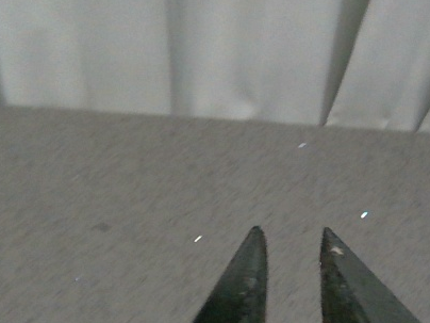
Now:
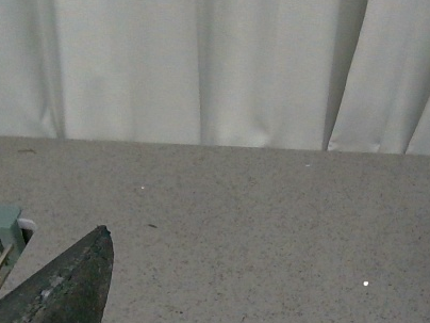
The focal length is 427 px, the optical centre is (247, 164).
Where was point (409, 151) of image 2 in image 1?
[423, 129]
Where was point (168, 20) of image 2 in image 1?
out of view
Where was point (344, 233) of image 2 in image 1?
[345, 239]
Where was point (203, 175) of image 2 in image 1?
[173, 156]
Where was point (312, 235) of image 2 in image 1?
[306, 240]
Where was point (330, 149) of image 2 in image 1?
[329, 124]
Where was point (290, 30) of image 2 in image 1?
out of view
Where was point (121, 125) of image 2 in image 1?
[73, 90]
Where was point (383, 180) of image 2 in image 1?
[392, 166]
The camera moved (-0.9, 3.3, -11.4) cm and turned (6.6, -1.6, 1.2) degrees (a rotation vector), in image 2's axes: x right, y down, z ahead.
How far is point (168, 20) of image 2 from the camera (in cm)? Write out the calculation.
Same point in image 1: out of view, so can't triangulate
Depth ≈ 54.7 cm
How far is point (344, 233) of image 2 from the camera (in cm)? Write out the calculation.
Same point in image 1: (345, 239)
Lens distortion: small
Corrected for the turn = (345, 239) rotated by (-6.6, 1.6, -1.2) degrees = (363, 289)
Disparity in y = 289 - 233 = 56 px
Pixels from centre = 289 - 164 = 125 px
Depth = (focal length × move down - pixels from centre × move ahead) / disparity = (427 × 3.3 - 125 × (-11.4)) / 56 = (1409.1 - (-1425)) / 56 = 2834.1 / 56 = 50.6 cm
